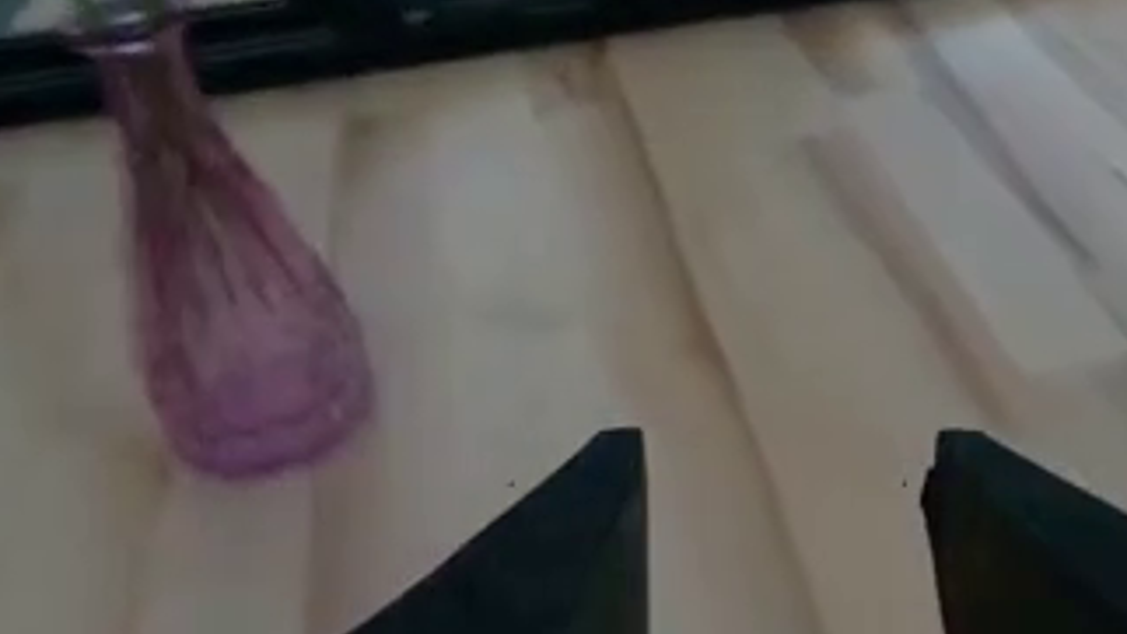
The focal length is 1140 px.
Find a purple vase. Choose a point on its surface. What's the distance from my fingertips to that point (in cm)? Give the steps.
Where the fingertips would meet: at (804, 475), depth ~ 10.9 cm
Purple vase: at (229, 295), depth ~ 33.0 cm
Ahead = object depth - fingertip depth = 33.0 - 10.9 = 22.1 cm
Right of the fingertips ~ -14.6 cm
Down from the fingertips ~ -1.4 cm
Distance = sqrt(ahead**2 + right**2 + down**2) = sqrt(22.1**2 + (-14.6)**2 + (-1.4)**2) = 26.5 cm
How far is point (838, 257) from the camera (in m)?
0.43
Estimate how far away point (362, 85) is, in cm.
56.8
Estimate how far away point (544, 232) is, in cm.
45.3
